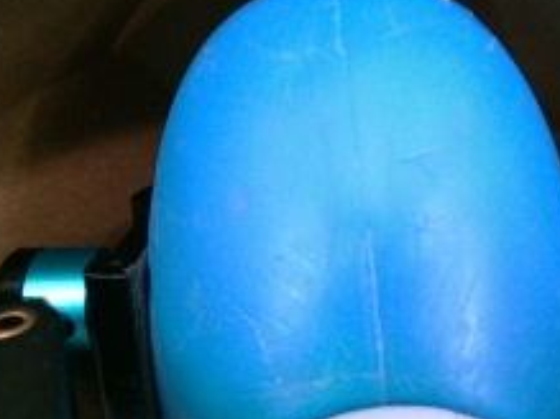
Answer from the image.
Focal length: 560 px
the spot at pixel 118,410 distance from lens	0.081 m
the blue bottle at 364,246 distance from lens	0.066 m
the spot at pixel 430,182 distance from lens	0.067 m
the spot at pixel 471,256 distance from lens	0.066 m
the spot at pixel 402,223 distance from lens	0.066 m
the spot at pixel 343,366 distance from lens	0.064 m
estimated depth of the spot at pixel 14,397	0.061 m
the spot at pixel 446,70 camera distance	0.072 m
